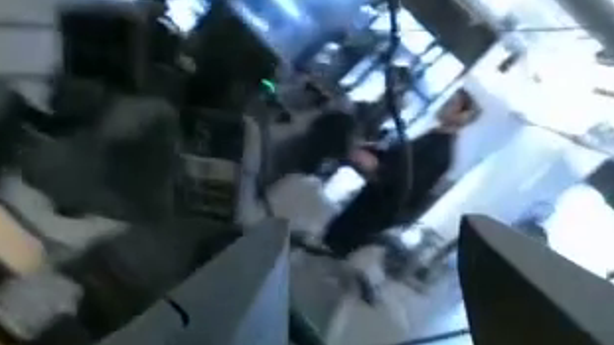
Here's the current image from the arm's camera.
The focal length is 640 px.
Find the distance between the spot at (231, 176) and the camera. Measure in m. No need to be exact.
The camera is 0.32 m from the spot at (231, 176).
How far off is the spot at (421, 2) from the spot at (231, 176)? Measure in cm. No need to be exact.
Around 426 cm.
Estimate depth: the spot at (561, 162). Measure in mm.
Looks like 4430 mm.
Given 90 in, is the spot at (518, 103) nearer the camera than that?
Nope
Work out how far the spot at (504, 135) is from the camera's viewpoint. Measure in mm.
It's 4429 mm away.
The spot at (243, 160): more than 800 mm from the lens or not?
Nope
